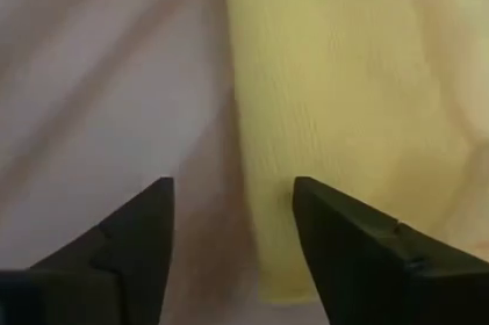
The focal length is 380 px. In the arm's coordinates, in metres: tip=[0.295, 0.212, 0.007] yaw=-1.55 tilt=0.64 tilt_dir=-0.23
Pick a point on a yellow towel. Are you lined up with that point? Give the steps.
Yellow towel: at (397, 16)
Spot straight below the gripper: (219, 193)
Error right in the image ≈ 0.073 m
Error up in the image ≈ 0.070 m
Image right, in the arm's axes = (cos(yaw), sin(yaw)) = (cos(-1.55), sin(-1.55)) = (0.021, -1.000)
Image up, in the arm's axes = (-sin(yaw), cos(yaw)) = (1.000, 0.021)
Move = error right × image right + error up × image up = 0.073 × (0.021, -1.000) + 0.070 × (1.000, 0.021) = (0.072, -0.072) m
New position = tip + move = (0.295, 0.212) + (0.072, -0.072) = (0.367, 0.140) m
Distance to move = √(0.072² + (-0.072)²) = 0.102 m
Lined up (within 0.02 m)? 0.102 ≥ 0.02, so no
